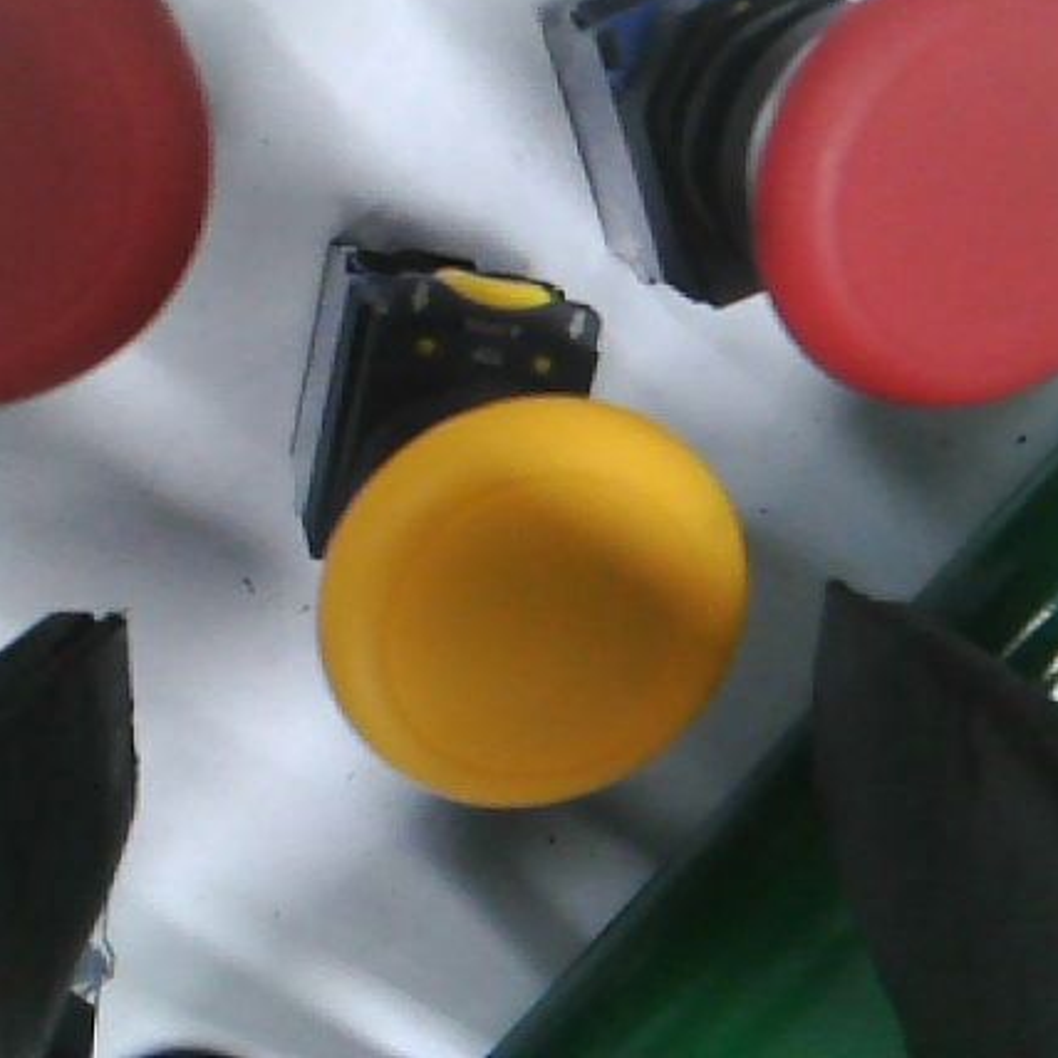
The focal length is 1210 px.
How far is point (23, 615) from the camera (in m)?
0.176
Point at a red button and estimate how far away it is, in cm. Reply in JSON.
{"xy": [979, 152], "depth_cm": 9.9}
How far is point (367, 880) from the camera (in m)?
0.202
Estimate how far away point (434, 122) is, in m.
0.164
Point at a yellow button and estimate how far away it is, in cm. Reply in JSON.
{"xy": [533, 585], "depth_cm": 10.3}
